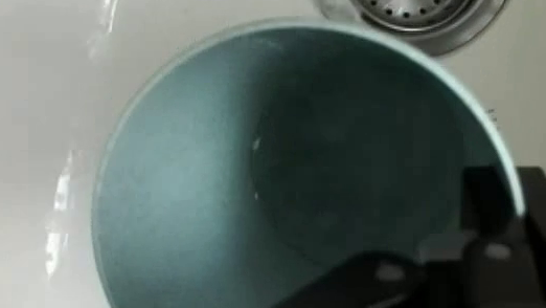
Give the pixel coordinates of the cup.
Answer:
[300, 188]

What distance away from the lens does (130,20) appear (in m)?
0.431

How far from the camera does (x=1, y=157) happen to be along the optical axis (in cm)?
42.5

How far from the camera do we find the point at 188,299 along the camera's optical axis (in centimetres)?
19.4

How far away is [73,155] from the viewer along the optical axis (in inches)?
16.97

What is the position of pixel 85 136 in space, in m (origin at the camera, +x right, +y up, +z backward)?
(-0.100, 0.010, -0.431)

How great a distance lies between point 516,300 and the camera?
0.351 feet

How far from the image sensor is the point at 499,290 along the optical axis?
112 mm

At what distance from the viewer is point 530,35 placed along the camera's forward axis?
0.390 metres

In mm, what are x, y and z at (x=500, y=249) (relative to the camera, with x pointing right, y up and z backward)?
(38, -16, -124)

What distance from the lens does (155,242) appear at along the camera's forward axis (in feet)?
0.632

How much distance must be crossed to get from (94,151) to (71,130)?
0.016 meters
